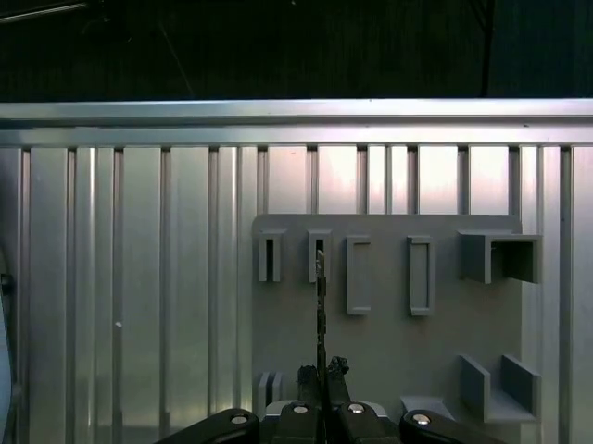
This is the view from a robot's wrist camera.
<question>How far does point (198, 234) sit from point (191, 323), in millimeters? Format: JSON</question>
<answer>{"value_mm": 72}</answer>
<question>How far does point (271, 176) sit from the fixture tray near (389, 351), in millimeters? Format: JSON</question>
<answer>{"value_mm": 164}</answer>
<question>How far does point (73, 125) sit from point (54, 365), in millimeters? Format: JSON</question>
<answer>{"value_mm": 200}</answer>
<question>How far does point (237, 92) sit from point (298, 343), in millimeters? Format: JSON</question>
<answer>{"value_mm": 958}</answer>
